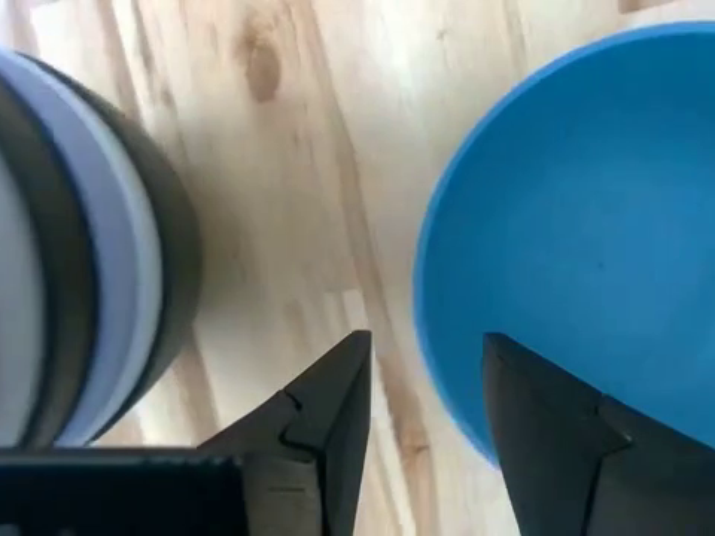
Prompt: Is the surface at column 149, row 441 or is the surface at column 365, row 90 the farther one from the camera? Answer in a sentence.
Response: The surface at column 149, row 441 is more distant.

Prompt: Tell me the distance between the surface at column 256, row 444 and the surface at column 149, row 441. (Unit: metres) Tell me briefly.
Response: Roughly 0.234 meters in a straight line.

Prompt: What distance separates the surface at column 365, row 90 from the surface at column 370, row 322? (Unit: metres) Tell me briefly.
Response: About 0.107 meters apart.

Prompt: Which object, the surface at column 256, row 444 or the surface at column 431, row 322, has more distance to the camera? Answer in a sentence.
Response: The surface at column 431, row 322, it's more distant.

